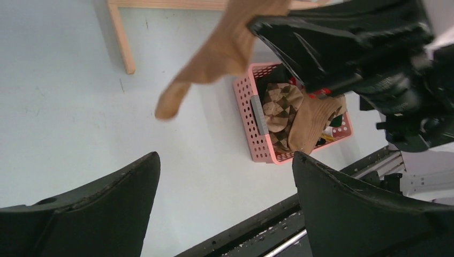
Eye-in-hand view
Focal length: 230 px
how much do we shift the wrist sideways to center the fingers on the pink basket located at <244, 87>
Maybe 3.8 centimetres to the right.
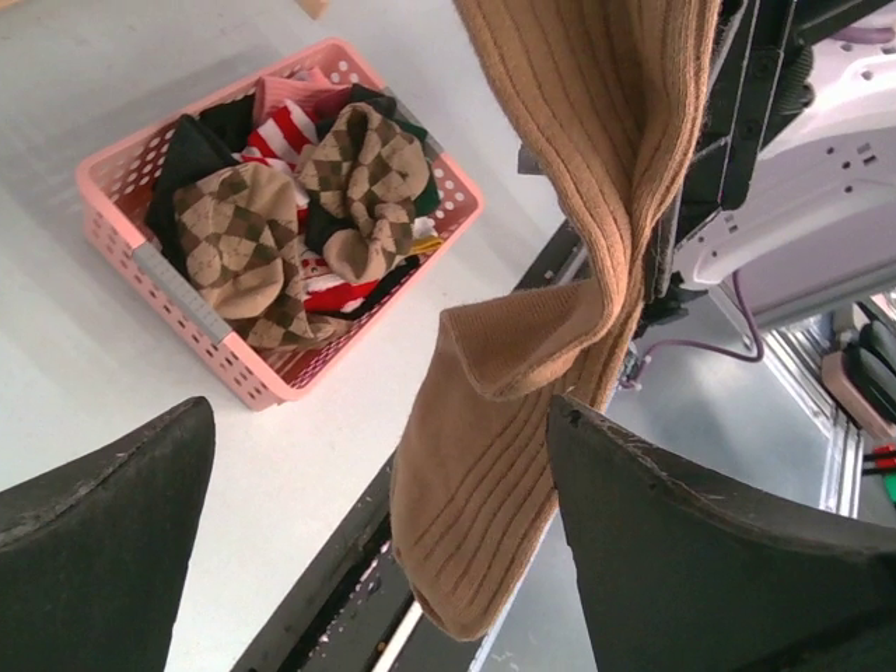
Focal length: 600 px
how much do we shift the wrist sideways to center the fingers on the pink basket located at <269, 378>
Maybe 7.4 centimetres to the left.
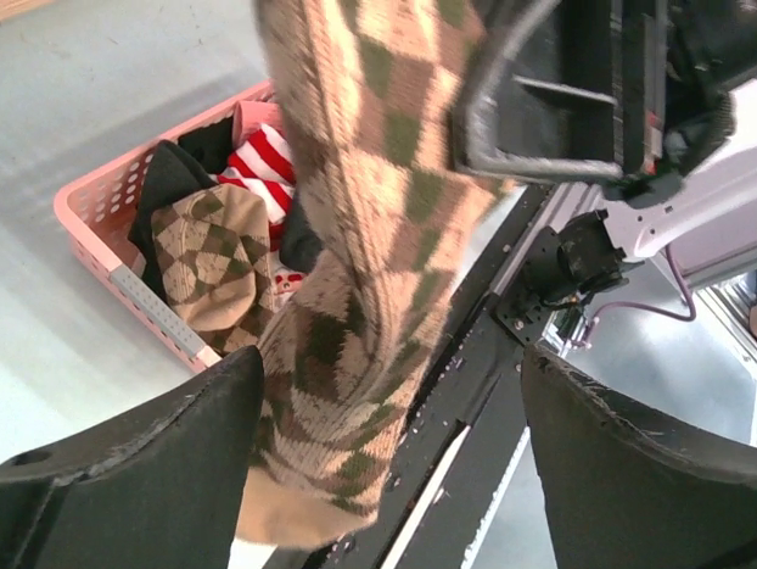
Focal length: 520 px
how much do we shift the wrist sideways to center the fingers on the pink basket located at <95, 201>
Maybe 22.4 centimetres to the left.
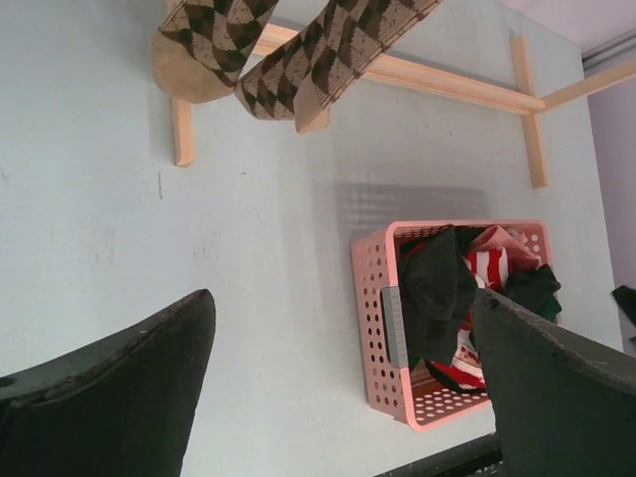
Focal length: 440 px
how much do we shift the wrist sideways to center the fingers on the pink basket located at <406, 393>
Maybe 6.0 centimetres to the right.
